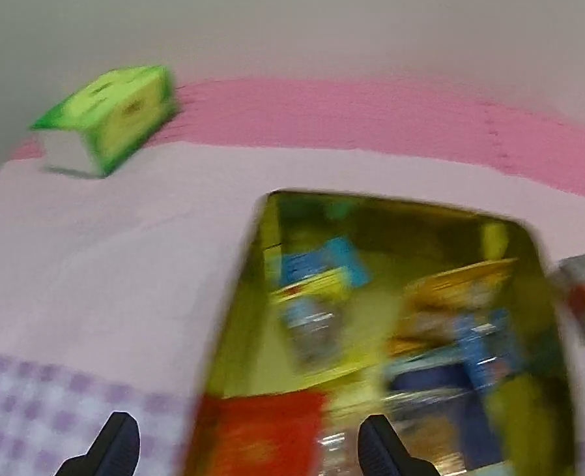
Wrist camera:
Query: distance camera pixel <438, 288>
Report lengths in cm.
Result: 19.8 centimetres.
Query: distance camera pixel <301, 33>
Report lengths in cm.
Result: 42.5 centimetres.
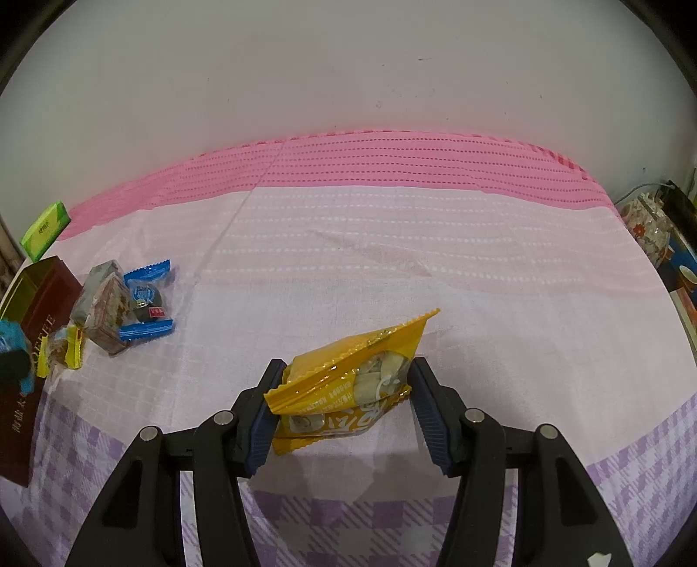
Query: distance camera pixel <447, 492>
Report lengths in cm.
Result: 8.2 centimetres.
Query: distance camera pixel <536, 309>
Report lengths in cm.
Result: 13.2 centimetres.
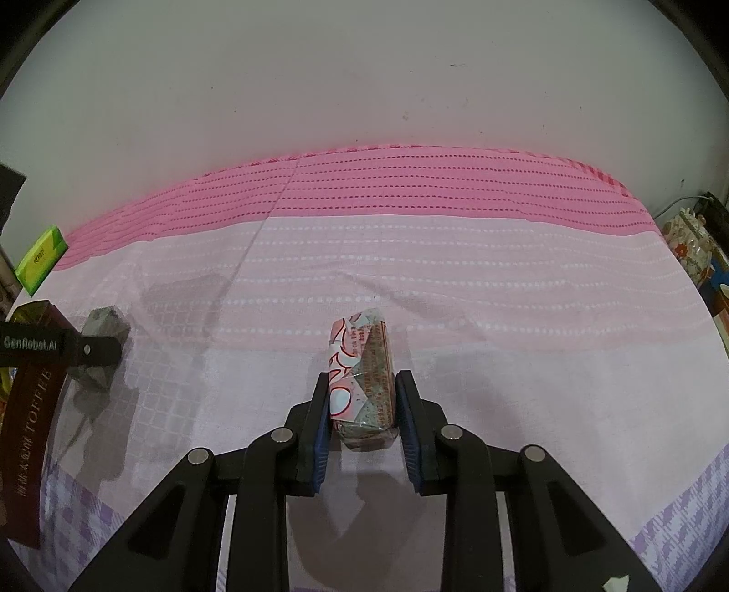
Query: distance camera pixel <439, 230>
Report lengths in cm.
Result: 19.9 centimetres.
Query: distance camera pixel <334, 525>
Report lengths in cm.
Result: 8.7 centimetres.
